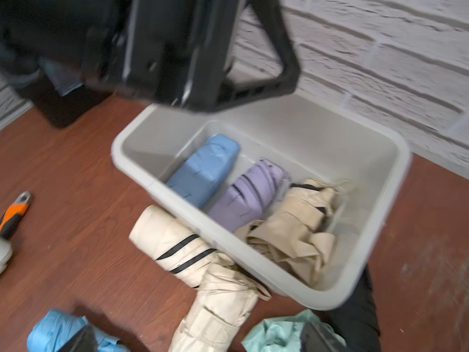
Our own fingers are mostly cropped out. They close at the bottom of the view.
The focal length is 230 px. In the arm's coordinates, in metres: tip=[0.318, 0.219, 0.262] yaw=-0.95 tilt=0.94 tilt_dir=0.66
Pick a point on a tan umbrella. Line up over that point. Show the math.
Tan umbrella: at (213, 326)
Where the gripper would land: (211, 335)
Gap right in the picture ≈ 0.002 m
Gap up in the picture ≈ 0.008 m
Picture right, in the arm's axes = (cos(yaw), sin(yaw)) = (cos(-0.95), sin(-0.95)) = (0.582, -0.813)
Picture up, in the arm's axes = (-sin(yaw), cos(yaw)) = (0.813, 0.582)
Move = gap right × picture right + gap up × picture up = 0.002 × (0.582, -0.813) + 0.008 × (0.813, 0.582) = (0.008, 0.003) m
New position = tip + move = (0.318, 0.219) + (0.008, 0.003) = (0.326, 0.222) m
Length of the move = √(0.008² + 0.003²) = 0.009 m
Lined up before moving (within 0.02 m)? 0.009 < 0.02, so yes
